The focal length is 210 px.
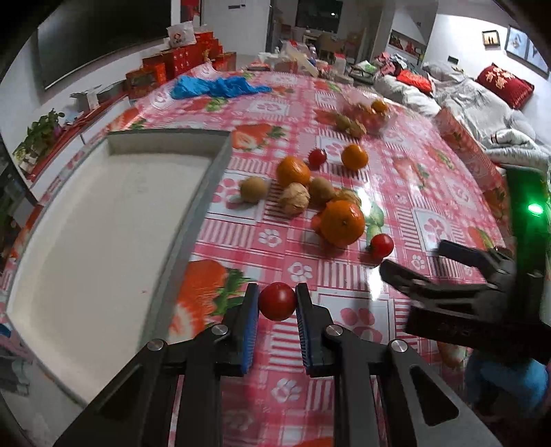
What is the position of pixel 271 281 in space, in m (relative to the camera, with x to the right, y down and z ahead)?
(-0.005, 0.037, 0.166)

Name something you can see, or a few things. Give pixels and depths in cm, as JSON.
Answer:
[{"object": "cherry tomato", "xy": [277, 301], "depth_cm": 11.0}, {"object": "tray", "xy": [193, 220], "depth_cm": 15.9}]

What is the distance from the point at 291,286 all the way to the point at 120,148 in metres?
0.31

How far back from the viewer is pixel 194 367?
0.185 ft

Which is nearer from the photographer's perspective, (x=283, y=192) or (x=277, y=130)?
(x=283, y=192)

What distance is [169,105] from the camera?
346 millimetres

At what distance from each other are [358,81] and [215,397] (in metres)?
0.95

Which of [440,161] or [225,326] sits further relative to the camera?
[440,161]

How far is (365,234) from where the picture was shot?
0.20 m

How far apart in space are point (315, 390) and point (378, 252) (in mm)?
129

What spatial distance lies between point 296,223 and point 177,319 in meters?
0.14

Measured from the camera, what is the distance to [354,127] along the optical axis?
30.3 cm

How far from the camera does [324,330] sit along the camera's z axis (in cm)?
7.8

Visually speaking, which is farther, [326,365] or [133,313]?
[133,313]

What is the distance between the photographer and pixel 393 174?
10.66 inches

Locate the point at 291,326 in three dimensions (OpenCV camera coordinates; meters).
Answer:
(0.010, 0.067, 0.147)

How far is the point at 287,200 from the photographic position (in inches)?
7.53

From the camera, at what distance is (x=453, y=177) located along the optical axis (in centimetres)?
31.1
